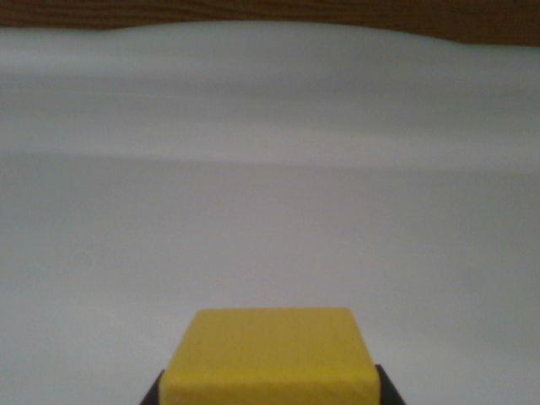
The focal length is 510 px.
Estimate how far from the lens point <472, 315> is.
32.1 cm
Estimate how far from the lens point <107, 89> is.
30.5 cm
Estimate how far from the lens point <516, 247> is.
31.4 cm
Estimate how far from the lens point <491, 180> is.
30.9 cm
